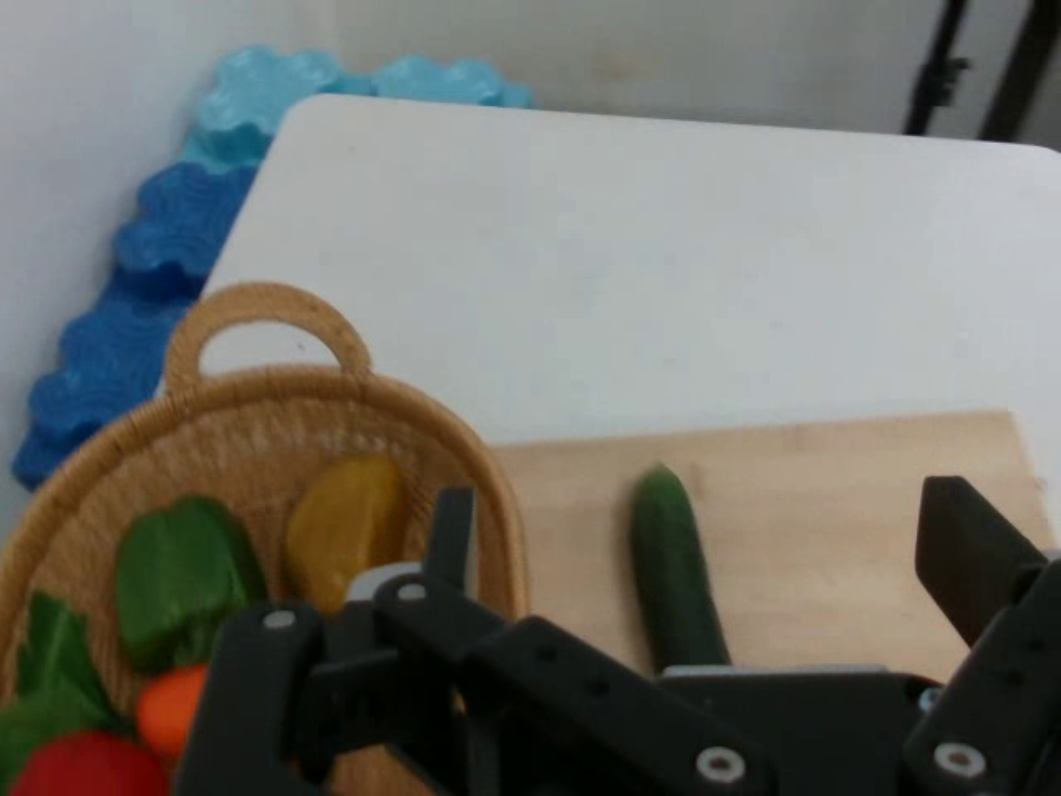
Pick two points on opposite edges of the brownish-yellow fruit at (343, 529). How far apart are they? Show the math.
Actual span: about 8.2 cm
Edges: (285, 576), (408, 477)
Span in the image = sqrt((408 - 285)^2 + (576 - 477)^2) = 158 px
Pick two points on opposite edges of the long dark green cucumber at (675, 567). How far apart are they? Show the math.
Actual span: about 3.8 cm
Edges: (633, 578), (704, 561)
Span in the image = sqrt((704 - 633)^2 + (578 - 561)^2) = 73 px
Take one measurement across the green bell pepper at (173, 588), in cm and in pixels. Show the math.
Actual span: about 7.2 cm
Edges: (118, 613), (254, 553)
Span in the image = sqrt((254 - 118)^2 + (613 - 553)^2) = 149 px
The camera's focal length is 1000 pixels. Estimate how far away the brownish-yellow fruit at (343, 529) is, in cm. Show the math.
Distance = focal length * actual span / span in the image = 1000 * 8.2 / 158 = 51.9 cm
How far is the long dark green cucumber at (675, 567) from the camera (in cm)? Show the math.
Distance = focal length * actual span / span in the image = 1000 * 3.8 / 73 = 52.1 cm
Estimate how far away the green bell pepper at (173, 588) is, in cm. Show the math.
Distance = focal length * actual span / span in the image = 1000 * 7.2 / 149 = 48.3 cm
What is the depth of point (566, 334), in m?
0.657
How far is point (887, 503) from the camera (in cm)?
56.6
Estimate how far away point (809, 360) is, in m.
0.633
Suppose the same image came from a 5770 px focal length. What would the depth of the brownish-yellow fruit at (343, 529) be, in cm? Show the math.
Distance = focal length * actual span / span in the image = 5770 * 8.2 / 158 = 299.5 cm
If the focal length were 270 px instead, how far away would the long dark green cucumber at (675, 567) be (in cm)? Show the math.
Distance = focal length * actual span / span in the image = 270 * 3.8 / 73 = 14.1 cm
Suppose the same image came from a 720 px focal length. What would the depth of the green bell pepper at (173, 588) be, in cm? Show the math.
Distance = focal length * actual span / span in the image = 720 * 7.2 / 149 = 34.8 cm
